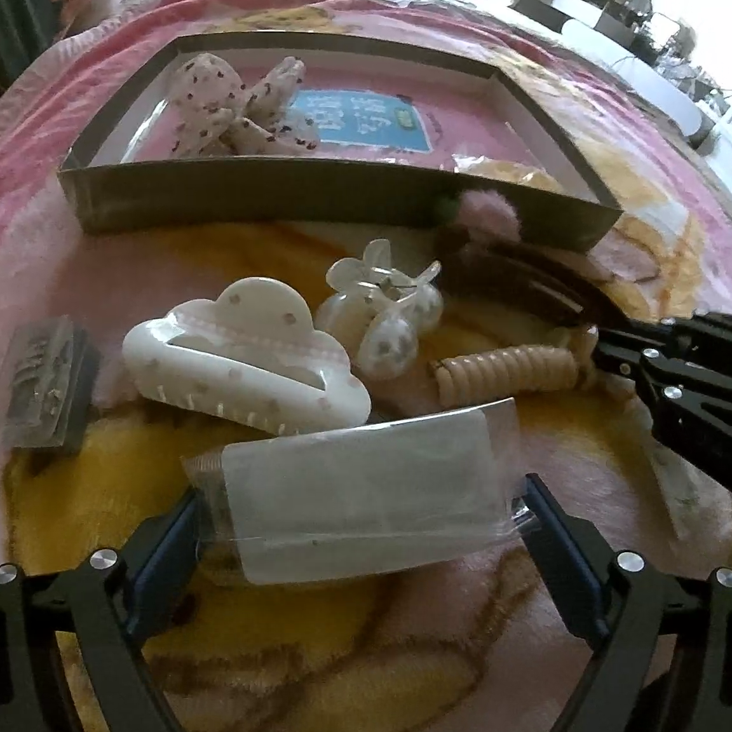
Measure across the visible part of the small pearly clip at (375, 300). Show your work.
Actual size ≈ 4.0 cm
Endpoints: (329, 269), (425, 334)
Size in the image = √((425 - 329)² + (334 - 269)²) = 116 px
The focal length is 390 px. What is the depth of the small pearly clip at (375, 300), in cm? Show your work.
Distance = focal length × actual size / size in the image = 390 × 4.0 / 116 = 13.4 cm
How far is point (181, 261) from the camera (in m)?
0.151
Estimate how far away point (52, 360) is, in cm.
9.9
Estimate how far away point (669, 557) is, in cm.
12.7
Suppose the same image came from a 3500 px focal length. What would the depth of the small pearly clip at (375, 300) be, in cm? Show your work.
Distance = focal length × actual size / size in the image = 3500 × 4.0 / 116 = 120.7 cm
